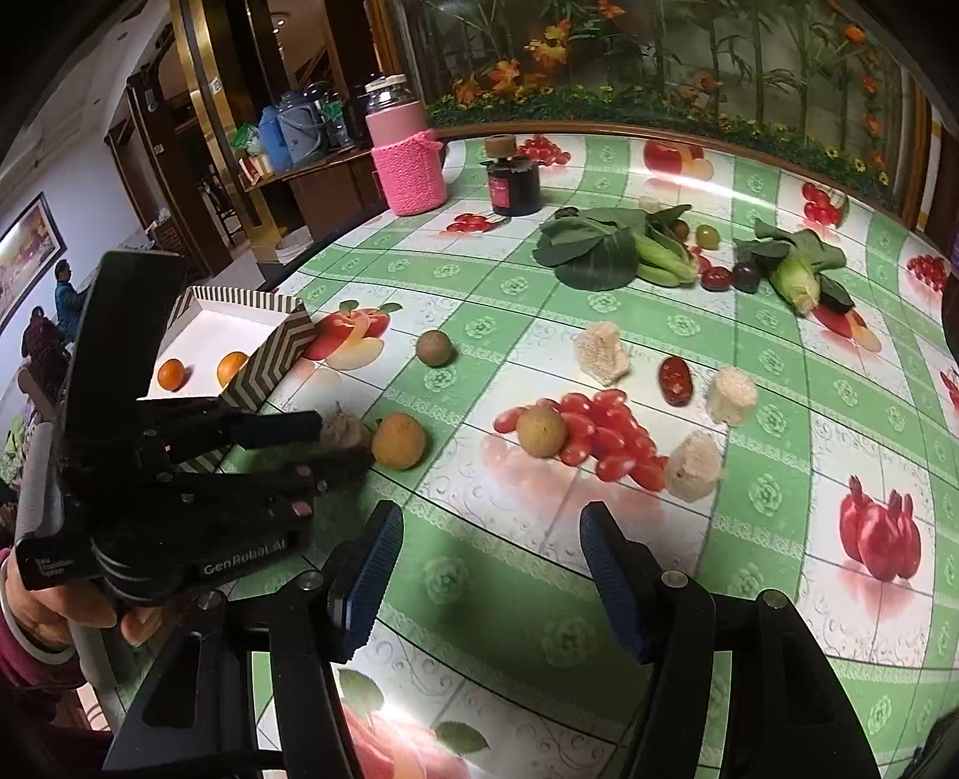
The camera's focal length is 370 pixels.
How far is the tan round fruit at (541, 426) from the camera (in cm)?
16.7
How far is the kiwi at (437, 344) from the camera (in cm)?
22.0
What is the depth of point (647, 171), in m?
0.355
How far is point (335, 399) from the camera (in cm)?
22.3
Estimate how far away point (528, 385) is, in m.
0.206
